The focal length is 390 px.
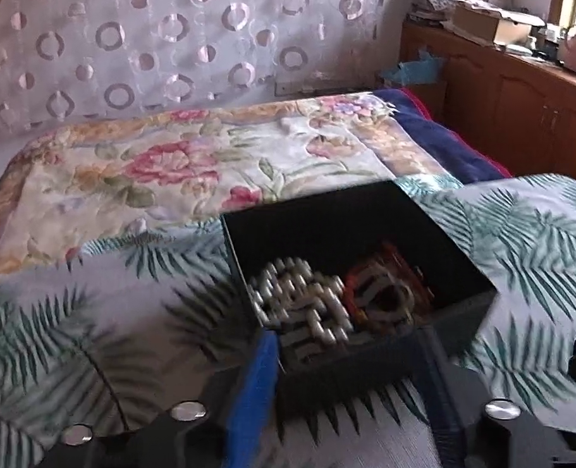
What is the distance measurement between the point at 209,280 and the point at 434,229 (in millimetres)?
164

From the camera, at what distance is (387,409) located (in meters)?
0.198

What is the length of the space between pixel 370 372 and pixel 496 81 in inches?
66.29

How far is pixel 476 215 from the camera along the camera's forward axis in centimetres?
33.8

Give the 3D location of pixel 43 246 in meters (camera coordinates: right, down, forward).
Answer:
(-0.526, 0.023, 0.711)

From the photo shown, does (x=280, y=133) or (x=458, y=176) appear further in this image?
(x=280, y=133)

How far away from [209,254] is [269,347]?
0.203m

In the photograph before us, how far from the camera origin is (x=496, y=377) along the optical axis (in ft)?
0.675

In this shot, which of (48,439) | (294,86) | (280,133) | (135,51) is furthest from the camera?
(294,86)

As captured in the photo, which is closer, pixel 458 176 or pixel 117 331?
pixel 117 331

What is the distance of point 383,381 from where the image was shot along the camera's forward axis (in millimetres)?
200

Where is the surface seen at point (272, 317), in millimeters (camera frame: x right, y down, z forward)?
(-10, 51, 238)

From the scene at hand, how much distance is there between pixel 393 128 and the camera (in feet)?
3.923

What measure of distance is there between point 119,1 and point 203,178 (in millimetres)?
1277

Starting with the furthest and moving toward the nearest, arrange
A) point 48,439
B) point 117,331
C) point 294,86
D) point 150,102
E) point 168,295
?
point 294,86 > point 150,102 > point 168,295 > point 117,331 > point 48,439

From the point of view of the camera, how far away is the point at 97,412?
19.7 cm

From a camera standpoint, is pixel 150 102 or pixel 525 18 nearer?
pixel 525 18

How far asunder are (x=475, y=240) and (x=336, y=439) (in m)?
0.215

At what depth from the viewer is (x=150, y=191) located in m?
0.912

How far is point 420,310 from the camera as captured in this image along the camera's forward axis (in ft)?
0.745

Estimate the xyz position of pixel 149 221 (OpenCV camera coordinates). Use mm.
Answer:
(-303, -28, 810)

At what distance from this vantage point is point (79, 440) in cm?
6.7

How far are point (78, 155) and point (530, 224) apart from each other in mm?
1173
